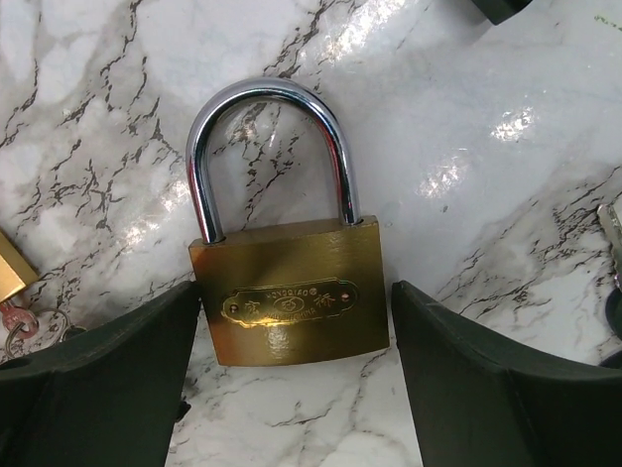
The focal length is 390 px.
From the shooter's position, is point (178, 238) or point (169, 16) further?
point (178, 238)

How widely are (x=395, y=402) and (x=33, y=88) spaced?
0.18m

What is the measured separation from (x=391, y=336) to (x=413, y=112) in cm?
8.8

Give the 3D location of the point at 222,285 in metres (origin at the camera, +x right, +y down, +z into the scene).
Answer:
(-0.031, 0.018, 0.136)

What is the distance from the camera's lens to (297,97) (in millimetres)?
127

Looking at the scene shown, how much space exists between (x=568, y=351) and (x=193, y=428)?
16.8 centimetres

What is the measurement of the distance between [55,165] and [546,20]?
0.567 feet

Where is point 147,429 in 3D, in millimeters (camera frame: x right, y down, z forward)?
(-43, 52, 101)

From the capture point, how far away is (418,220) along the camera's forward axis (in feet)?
0.47

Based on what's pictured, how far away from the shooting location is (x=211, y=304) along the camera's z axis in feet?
0.46

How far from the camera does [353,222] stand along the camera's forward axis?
13.4 cm

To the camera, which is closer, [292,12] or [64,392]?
[64,392]

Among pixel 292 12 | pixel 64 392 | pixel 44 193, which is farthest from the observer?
pixel 44 193

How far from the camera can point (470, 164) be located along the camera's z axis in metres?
0.14

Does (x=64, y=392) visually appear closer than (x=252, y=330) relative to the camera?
Yes

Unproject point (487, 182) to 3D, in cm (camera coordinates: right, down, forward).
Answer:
(6.3, -1.8, 13.8)

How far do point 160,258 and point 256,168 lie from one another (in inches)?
2.07

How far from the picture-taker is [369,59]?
126mm

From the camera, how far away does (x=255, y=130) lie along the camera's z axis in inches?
5.29

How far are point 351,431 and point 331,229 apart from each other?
104 millimetres

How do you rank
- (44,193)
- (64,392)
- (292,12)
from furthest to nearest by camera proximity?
(44,193)
(292,12)
(64,392)

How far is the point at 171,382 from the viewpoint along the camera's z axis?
117mm

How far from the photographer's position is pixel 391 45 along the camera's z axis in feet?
0.41
